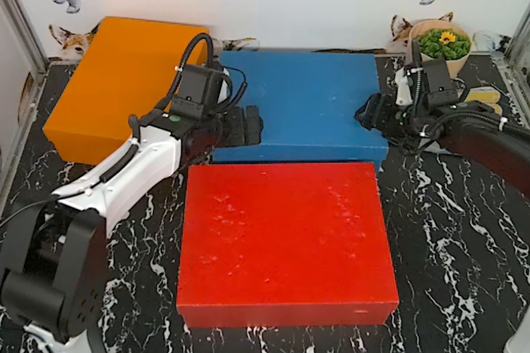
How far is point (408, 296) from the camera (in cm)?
87.2
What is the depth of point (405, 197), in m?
1.00
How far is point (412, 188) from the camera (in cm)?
100.9
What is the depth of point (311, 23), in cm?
122.1
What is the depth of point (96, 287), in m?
0.50
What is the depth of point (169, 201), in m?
0.99
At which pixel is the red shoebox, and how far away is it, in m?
(312, 244), 0.792 m
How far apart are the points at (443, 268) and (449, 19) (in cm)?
59.9
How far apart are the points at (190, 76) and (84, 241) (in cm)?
30.8
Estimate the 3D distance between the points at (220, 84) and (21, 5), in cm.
63.5
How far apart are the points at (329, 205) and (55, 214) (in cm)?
48.8
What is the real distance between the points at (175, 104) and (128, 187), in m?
0.20
